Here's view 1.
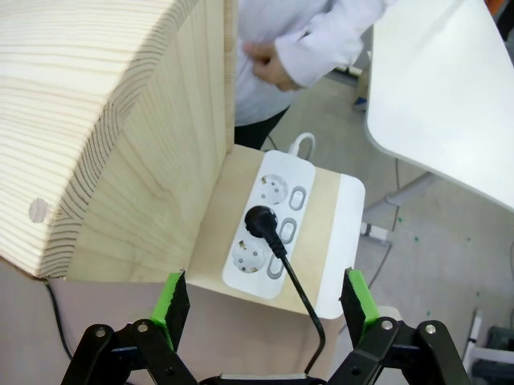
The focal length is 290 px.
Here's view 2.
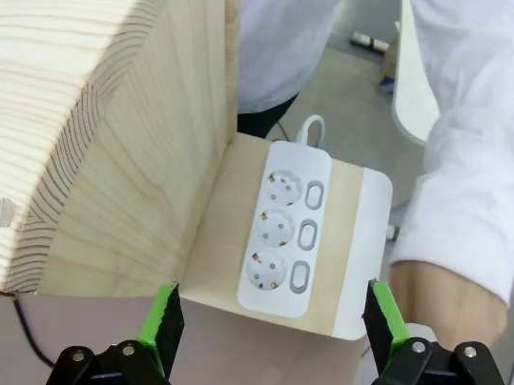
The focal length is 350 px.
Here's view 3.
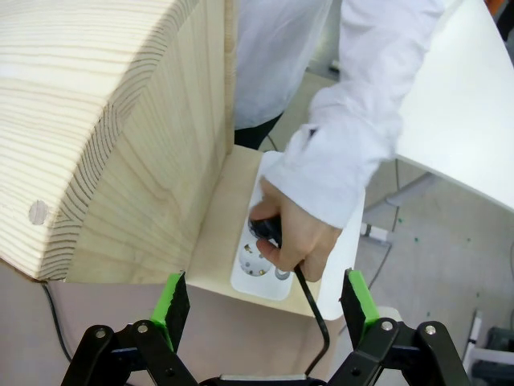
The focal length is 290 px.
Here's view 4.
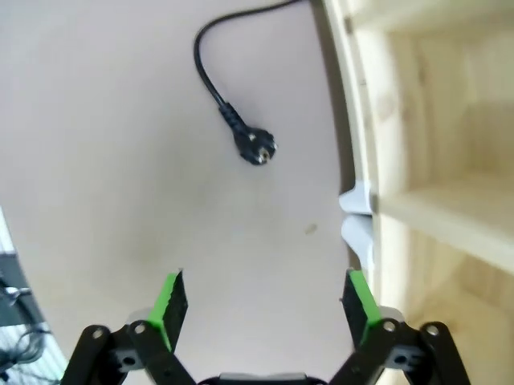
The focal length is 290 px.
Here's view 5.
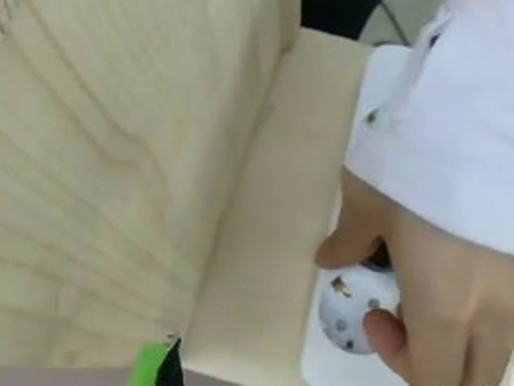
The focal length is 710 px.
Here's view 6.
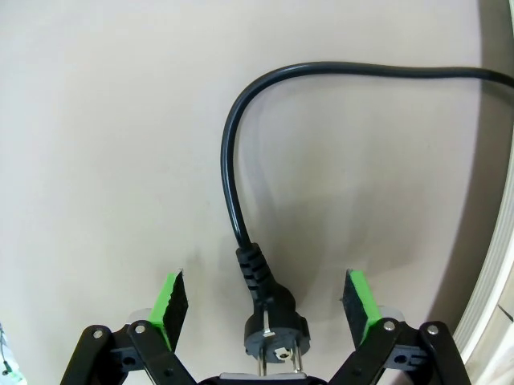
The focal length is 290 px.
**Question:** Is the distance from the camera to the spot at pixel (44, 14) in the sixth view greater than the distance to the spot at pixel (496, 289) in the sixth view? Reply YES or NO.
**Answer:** YES.

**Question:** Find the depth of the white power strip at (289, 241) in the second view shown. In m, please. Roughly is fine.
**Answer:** Approx. 0.33 m.

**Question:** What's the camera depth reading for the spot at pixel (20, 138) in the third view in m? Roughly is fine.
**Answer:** Approx. 0.08 m.

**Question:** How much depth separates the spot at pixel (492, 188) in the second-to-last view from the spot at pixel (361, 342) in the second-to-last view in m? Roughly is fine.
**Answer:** Approx. 0.07 m.

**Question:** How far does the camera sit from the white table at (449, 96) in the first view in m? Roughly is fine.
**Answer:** Approx. 0.56 m.

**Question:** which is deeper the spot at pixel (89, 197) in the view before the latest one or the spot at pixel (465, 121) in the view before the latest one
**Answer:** The spot at pixel (465, 121) in the view before the latest one.

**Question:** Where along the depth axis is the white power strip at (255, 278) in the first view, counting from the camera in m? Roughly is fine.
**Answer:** Approx. 0.31 m.

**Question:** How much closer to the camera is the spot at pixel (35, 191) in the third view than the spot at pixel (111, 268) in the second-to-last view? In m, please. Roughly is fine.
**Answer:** 0.13 m.

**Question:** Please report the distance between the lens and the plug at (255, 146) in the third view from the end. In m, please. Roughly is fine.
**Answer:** Approx. 0.27 m.

